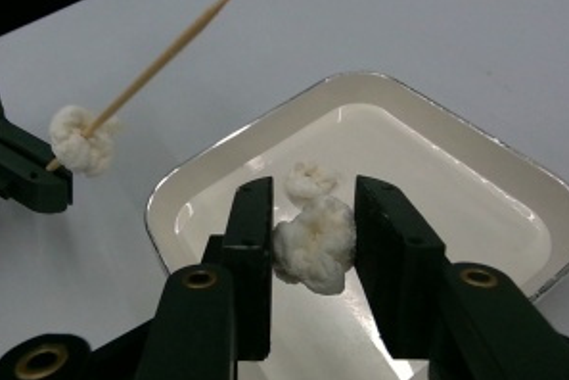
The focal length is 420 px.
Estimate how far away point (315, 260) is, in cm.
8.5
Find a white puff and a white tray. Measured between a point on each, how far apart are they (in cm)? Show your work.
White puff: pixel (315, 238), depth ≈ 8.8 cm
White tray: pixel (504, 212), depth ≈ 17.8 cm
Offset across the image ≈ 8.9 cm
Depth offset = 17.8 − 8.8 = 9.0 cm
Distance = √(offset across the image² + depth offset²) = √(8.9² + 9.0²) = 12.7 cm
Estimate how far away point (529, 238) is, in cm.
16.7
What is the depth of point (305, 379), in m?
0.15
